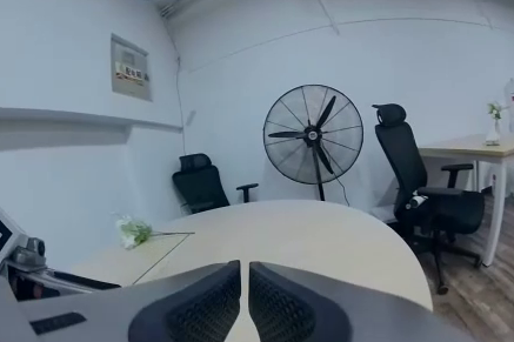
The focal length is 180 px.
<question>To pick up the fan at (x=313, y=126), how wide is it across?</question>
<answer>Edge to edge, the fan at (x=313, y=126) spans 79 cm.</answer>
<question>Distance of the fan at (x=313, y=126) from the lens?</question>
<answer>The fan at (x=313, y=126) is at a depth of 133 cm.</answer>
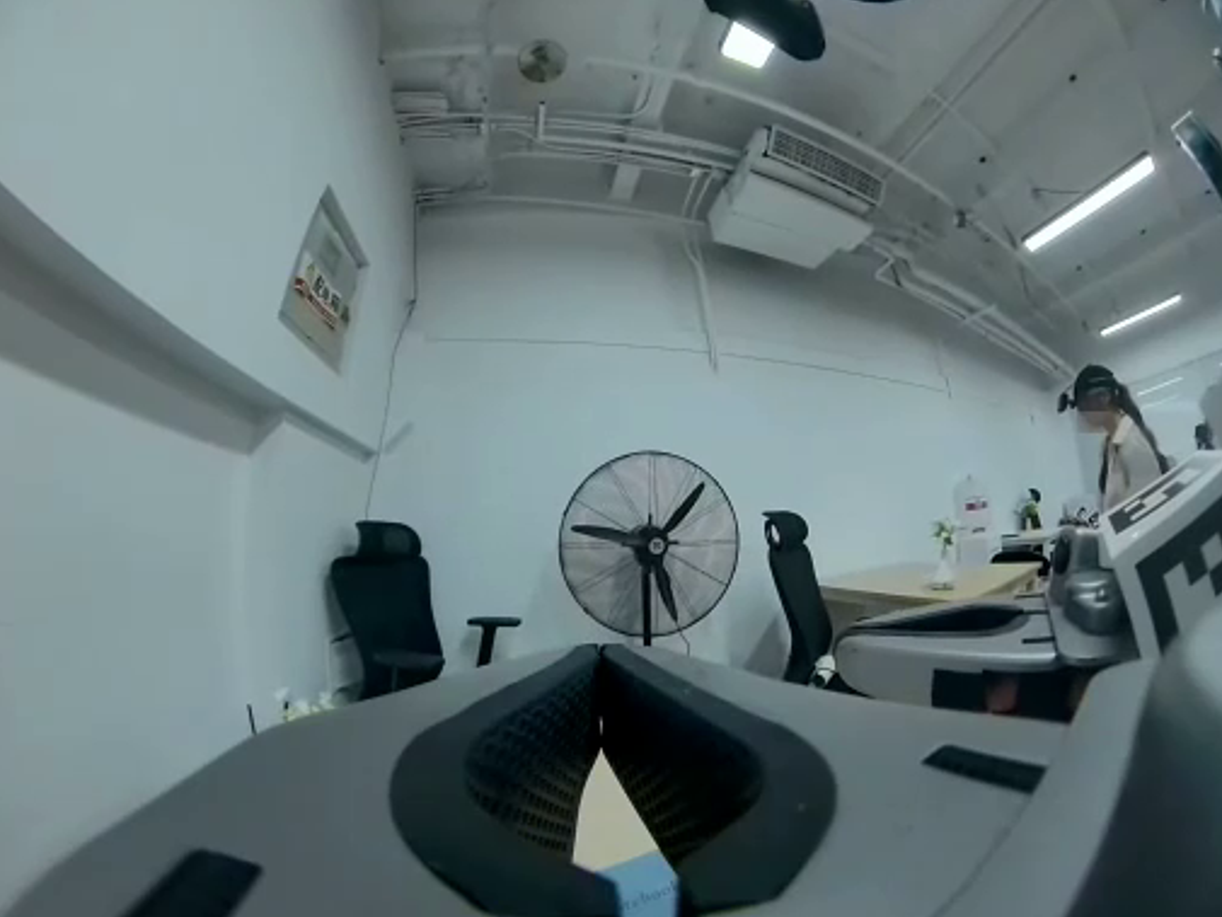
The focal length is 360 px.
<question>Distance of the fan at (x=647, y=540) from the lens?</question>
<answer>The fan at (x=647, y=540) is at a depth of 151 cm.</answer>
